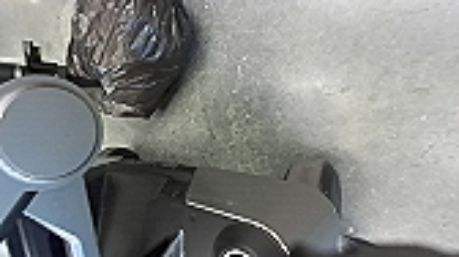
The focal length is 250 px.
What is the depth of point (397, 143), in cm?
40.8
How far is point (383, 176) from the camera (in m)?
0.422
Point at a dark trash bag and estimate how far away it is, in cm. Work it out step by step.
Position in the image: (129, 47)
Edge pixels: (69, 58), (187, 58)
Span in the image = 187 − 69 = 118 px
Real span ≈ 24.4 cm
Distance = focal length × real span ÷ span in the image = 250 × 24.4 ÷ 118 = 51.7 cm
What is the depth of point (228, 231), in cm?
28.0
